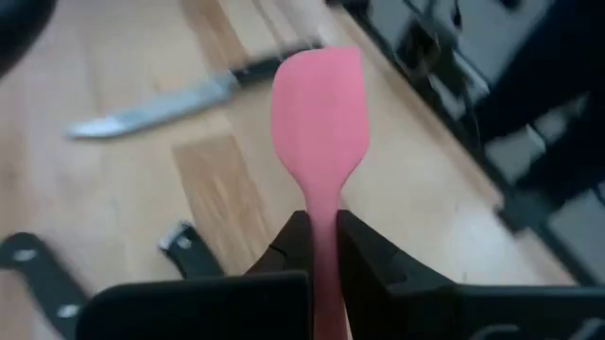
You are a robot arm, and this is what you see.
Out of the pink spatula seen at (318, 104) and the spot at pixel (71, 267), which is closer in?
The nearer one is the pink spatula seen at (318, 104).
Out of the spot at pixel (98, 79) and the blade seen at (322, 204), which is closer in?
The nearer one is the blade seen at (322, 204).
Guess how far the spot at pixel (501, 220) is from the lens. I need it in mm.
About 232 mm.
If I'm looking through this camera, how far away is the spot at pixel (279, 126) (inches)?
I'd estimate 4.0 in.
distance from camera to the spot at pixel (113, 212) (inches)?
Looks like 7.3 in.
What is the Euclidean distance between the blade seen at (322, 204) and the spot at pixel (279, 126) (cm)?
I get 2.9 cm.
